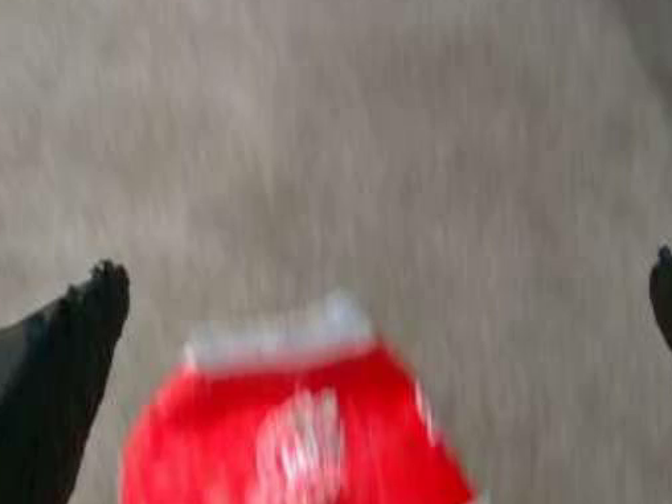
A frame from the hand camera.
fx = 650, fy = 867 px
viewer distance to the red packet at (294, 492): 27.6 centimetres
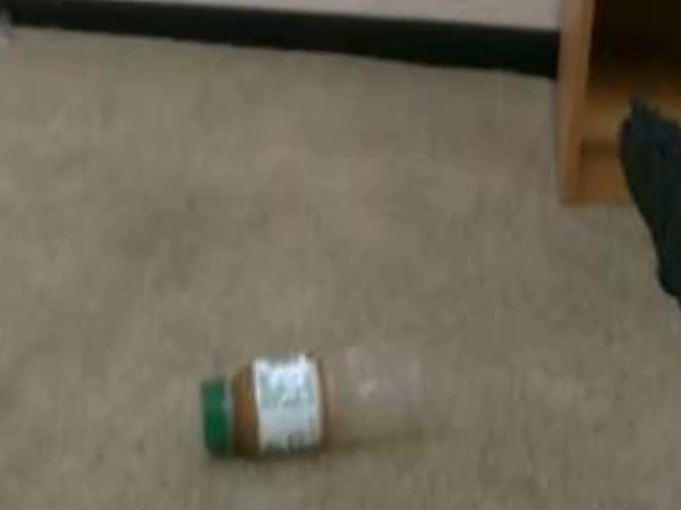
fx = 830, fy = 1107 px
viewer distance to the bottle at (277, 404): 59.8 centimetres
